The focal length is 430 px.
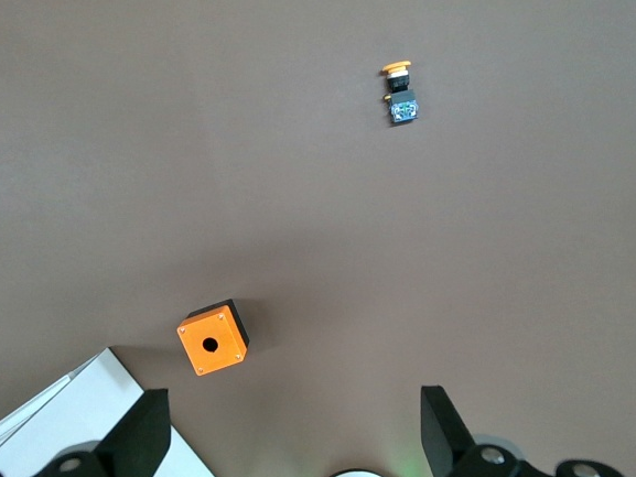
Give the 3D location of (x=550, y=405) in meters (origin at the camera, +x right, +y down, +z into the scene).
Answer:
(0.379, 0.273, 0.684)

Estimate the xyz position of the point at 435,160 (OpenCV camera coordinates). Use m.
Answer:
(0.170, -0.113, 0.612)

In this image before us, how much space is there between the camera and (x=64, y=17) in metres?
0.579

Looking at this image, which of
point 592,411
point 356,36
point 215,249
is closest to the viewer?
point 356,36

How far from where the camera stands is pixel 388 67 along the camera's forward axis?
570 millimetres

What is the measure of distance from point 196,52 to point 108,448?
1.895 feet

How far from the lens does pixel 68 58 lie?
23.20 inches

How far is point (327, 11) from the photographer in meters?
0.576

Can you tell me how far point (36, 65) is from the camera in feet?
1.939

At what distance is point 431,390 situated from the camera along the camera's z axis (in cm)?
14.2

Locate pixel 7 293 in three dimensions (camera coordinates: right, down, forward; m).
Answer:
(-0.475, 0.084, 0.652)

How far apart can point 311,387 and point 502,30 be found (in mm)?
595

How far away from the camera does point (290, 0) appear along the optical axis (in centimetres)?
57.3

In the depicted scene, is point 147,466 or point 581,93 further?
point 581,93

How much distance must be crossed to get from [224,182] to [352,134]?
19.6 cm

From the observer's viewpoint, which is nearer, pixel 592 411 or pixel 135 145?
pixel 135 145

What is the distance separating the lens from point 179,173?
0.618 metres

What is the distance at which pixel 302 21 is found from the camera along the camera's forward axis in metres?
0.578

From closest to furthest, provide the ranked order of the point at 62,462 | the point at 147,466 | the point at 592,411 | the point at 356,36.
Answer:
the point at 62,462 → the point at 147,466 → the point at 356,36 → the point at 592,411

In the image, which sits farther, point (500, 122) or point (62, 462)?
point (500, 122)

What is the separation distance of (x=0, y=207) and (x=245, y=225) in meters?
0.361

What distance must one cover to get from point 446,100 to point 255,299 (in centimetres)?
40.3

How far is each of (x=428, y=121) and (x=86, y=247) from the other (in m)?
0.534
